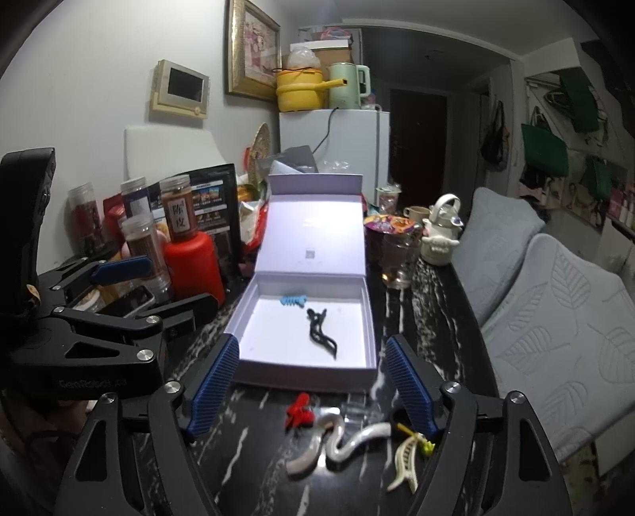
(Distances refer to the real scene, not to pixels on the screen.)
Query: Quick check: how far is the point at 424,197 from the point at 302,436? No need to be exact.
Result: Approximately 397 centimetres.
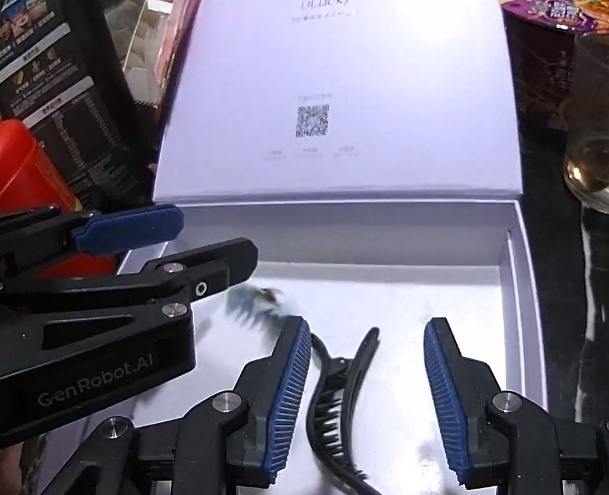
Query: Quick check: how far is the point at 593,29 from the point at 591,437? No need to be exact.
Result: Approximately 26 centimetres.
